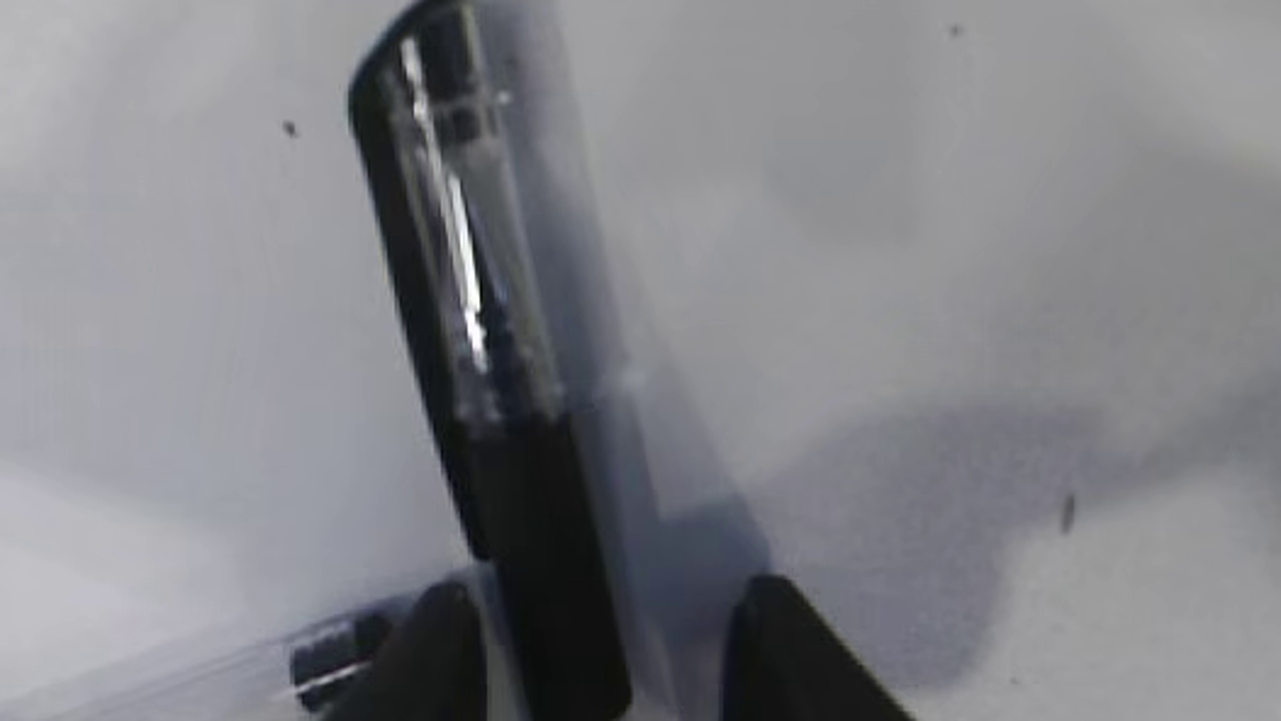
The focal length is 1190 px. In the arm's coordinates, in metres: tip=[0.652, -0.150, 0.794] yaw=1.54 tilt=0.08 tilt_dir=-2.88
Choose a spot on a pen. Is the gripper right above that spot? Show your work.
Pen: pixel (424, 101)
Going straight down, the gripper lands at: (599, 617)
Offset right in the image ≈ -0.016 m
Offset up in the image ≈ 0.053 m
Image right, in the arm's axes = (cos(yaw), sin(yaw)) = (cos(1.54), sin(1.54)) = (0.031, 1.000)
Image up, in the arm's axes = (-sin(yaw), cos(yaw)) = (-1.000, 0.031)
Move = offset right * image right + offset up * image up = -0.016 * (0.031, 1.000) + 0.053 * (-1.000, 0.031) = (-0.053, -0.014) m
Goal = tip + move = (0.652, -0.150) + (-0.053, -0.014) = (0.599, -0.164) m
Length of the move = sqrt((-0.053)^2 + (-0.014)^2) = 0.055 m
Lined up (within 0.02 m)? 0.055 >= 0.02, so no
